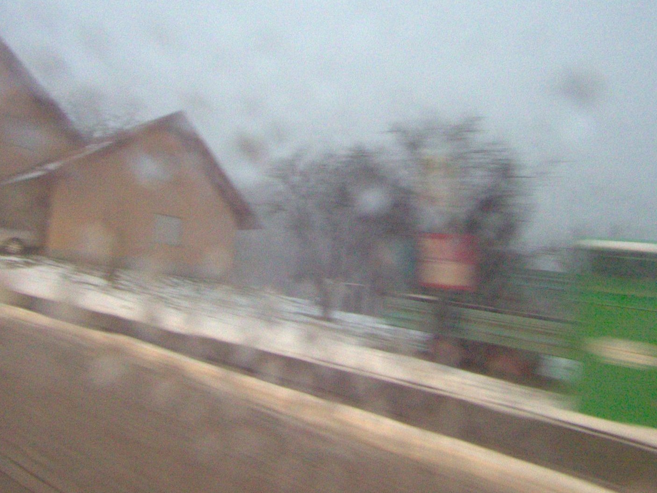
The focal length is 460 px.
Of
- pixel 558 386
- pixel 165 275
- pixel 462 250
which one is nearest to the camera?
pixel 462 250

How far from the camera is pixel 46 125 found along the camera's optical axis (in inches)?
877

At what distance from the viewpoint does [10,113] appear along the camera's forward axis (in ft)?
69.2

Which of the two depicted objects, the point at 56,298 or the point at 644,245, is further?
the point at 56,298

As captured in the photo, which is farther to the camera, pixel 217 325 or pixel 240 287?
pixel 240 287

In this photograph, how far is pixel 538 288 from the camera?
9.31 meters

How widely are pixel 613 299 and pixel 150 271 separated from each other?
18072 millimetres

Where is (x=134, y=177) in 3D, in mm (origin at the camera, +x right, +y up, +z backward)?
(-8121, 2755, -19356)

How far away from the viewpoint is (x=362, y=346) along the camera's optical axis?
8.80m

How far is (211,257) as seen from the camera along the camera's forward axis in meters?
22.3

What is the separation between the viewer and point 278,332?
8433mm

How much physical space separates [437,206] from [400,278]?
2.73 m

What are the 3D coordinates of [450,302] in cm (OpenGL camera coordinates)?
(163, -74, -621)

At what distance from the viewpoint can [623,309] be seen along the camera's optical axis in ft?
17.1

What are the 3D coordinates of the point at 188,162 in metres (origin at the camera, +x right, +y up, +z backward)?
(-6.44, 3.70, -21.34)

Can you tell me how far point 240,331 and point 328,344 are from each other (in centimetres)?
155

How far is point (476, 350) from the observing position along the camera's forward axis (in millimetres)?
7472

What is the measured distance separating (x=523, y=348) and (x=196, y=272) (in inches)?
681

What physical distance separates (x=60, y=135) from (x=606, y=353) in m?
24.7

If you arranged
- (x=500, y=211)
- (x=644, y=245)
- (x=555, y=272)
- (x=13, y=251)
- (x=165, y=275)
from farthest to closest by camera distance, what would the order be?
1. (x=165, y=275)
2. (x=13, y=251)
3. (x=555, y=272)
4. (x=500, y=211)
5. (x=644, y=245)

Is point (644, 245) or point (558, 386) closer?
point (644, 245)

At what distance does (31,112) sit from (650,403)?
25.4 m

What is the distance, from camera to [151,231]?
19.9m
